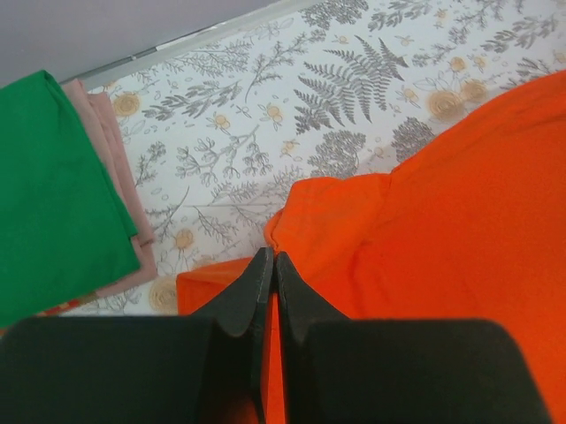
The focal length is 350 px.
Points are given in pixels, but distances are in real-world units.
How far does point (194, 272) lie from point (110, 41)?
0.855ft

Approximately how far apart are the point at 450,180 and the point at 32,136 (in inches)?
15.88

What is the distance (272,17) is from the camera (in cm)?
40.6

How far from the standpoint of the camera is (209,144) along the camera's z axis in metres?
0.366

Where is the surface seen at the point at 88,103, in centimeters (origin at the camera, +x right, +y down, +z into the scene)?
(-18.8, -11.2, 34.6)

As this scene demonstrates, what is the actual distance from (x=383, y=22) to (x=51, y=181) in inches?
15.63

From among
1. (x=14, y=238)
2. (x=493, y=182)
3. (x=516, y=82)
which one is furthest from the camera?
(x=516, y=82)

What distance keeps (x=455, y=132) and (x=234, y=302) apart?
0.348 m

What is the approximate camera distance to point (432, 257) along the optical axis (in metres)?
0.340

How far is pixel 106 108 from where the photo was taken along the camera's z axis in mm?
366

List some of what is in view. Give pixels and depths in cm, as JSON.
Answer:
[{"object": "green shirt", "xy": [53, 203], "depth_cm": 30.2}]

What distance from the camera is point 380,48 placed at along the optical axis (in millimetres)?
401

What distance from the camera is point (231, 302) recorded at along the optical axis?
0.288 ft

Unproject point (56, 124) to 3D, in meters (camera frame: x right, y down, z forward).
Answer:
(-0.201, -0.083, 0.313)

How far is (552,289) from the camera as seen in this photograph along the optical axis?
0.325m

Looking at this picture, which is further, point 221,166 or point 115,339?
point 221,166

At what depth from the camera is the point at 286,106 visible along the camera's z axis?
379 mm

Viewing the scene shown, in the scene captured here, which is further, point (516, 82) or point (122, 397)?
point (516, 82)
